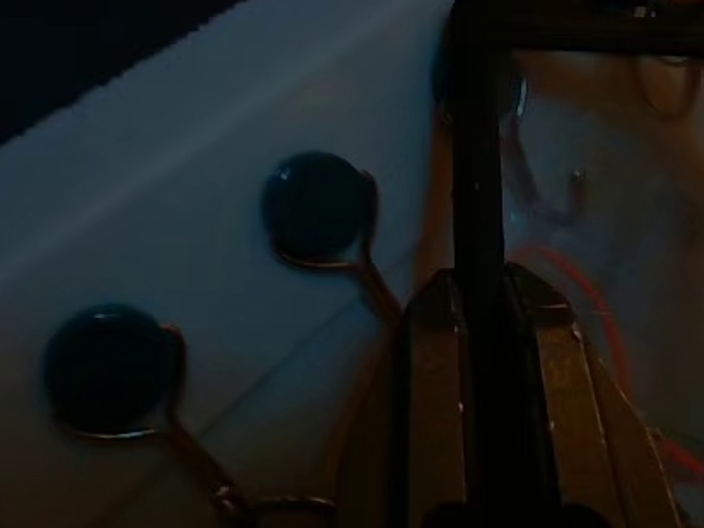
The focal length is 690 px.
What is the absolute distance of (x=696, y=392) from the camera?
0.124 metres

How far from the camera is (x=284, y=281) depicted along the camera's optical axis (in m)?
0.122

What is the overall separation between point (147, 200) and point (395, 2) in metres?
0.061

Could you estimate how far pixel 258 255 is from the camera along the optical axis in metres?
0.121

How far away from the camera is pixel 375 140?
0.128m

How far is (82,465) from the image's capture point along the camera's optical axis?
112 millimetres

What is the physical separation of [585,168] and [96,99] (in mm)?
89

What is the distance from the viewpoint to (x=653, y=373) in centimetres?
12.6

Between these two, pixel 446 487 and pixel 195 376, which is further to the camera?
pixel 195 376

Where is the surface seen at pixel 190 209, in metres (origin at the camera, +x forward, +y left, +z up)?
(0.118, 0.027, 0.009)

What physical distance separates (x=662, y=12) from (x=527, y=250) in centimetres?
5.6

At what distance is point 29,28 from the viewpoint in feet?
0.378

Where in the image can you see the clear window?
(650, 294)

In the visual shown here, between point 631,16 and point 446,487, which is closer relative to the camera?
point 446,487

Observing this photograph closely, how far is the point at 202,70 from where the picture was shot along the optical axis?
12.1 cm

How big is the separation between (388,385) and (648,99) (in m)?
0.087

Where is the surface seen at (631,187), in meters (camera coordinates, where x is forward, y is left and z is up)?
(0.131, -0.056, 0.015)
